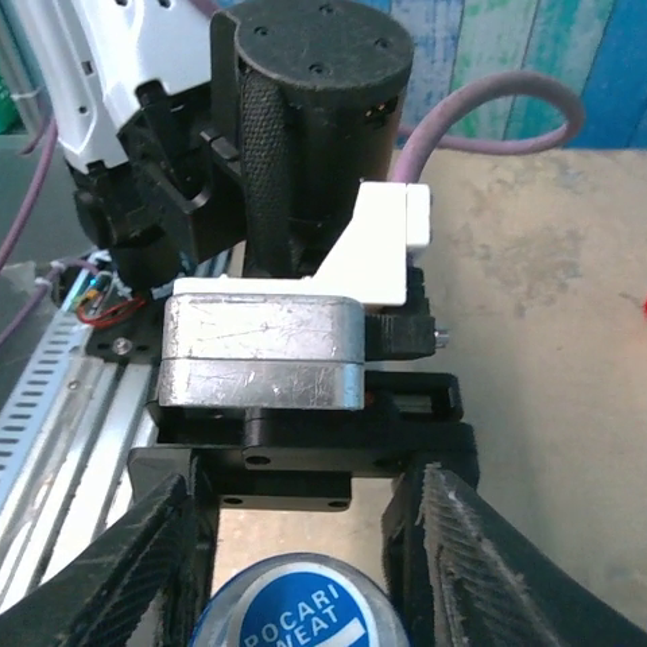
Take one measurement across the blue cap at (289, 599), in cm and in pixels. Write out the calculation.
Actual size ≈ 3.6 cm
Opposite edges: (210, 599), (387, 599)
Size in pixels = 387 - 210 = 177 px
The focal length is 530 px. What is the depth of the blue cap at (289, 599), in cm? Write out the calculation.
Distance from the camera = focal length · actual size / size in pixels = 530 · 3.6 / 177 = 10.8 cm
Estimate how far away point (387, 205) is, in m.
0.120
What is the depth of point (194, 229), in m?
0.237
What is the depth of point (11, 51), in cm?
60.7
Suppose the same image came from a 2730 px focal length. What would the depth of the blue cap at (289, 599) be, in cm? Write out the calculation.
Distance from the camera = focal length · actual size / size in pixels = 2730 · 3.6 / 177 = 55.5 cm
